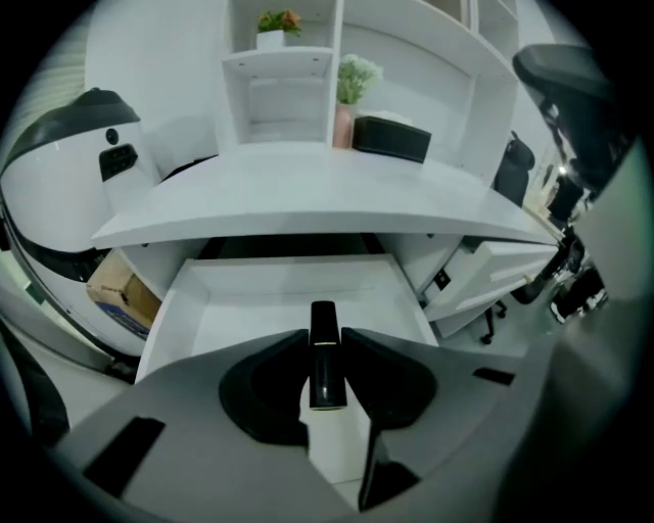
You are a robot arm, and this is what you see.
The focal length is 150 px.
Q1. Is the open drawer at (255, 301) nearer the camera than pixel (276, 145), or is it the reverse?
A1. the open drawer at (255, 301)

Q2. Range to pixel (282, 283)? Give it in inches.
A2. roughly 9.7 inches

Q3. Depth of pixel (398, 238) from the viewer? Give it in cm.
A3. roughly 24.8 centimeters

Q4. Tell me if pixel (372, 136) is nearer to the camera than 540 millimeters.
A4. yep

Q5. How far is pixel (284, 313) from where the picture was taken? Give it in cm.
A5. roughly 24.5 centimeters

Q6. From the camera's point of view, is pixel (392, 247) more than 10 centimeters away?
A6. yep

